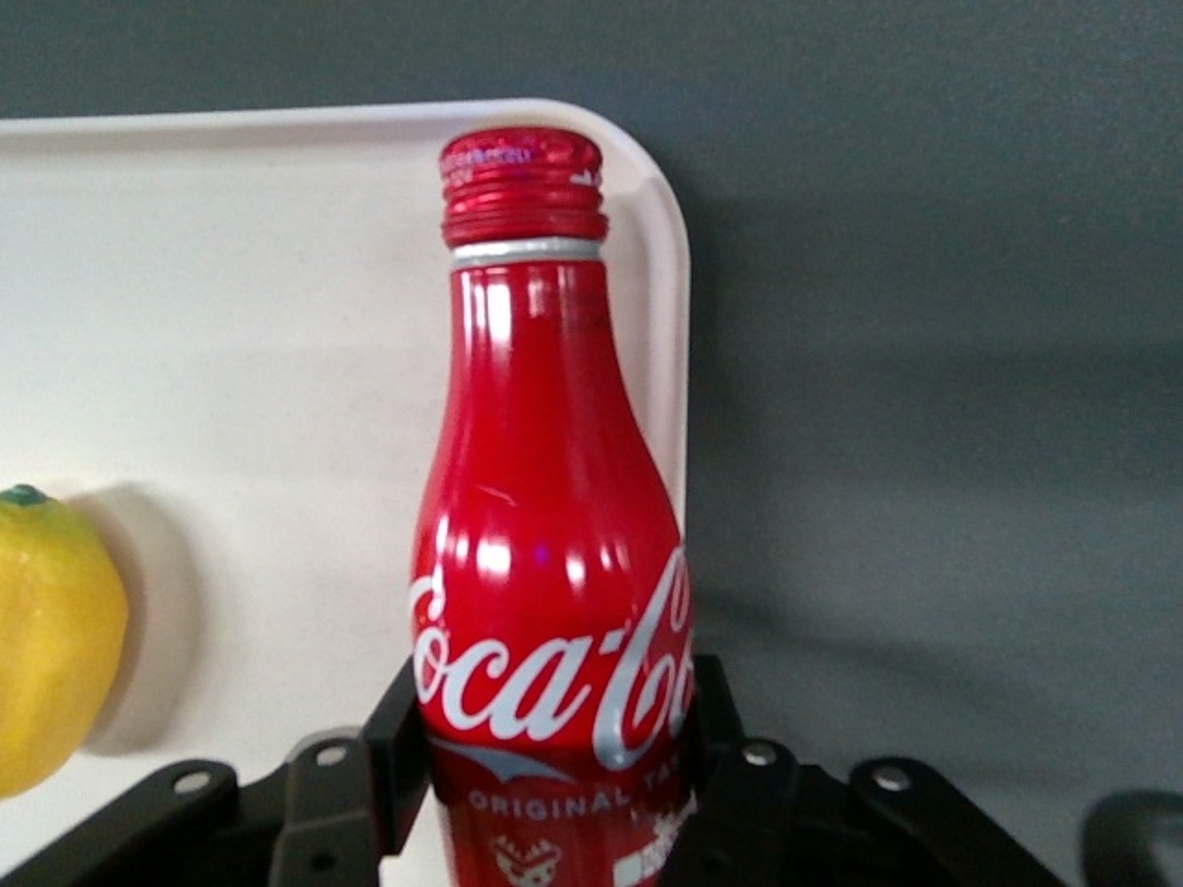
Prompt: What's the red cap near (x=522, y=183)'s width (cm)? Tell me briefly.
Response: The red cap near (x=522, y=183) has a width of 1.7 cm.

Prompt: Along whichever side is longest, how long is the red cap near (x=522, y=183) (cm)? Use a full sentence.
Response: Physically, the red cap near (x=522, y=183) is about 2.6 cm in length.

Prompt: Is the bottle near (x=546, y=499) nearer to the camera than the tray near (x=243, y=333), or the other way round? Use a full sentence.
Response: Of the tray near (x=243, y=333) and the bottle near (x=546, y=499), the one in front from the camera's view is the bottle.

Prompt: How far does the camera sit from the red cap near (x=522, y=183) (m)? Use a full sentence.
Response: From where the picture was taken, the red cap near (x=522, y=183) is about 0.109 m away.

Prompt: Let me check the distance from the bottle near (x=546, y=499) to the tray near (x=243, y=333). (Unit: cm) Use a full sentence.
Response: The distance from the bottle near (x=546, y=499) to the tray near (x=243, y=333) is 11.4 cm.

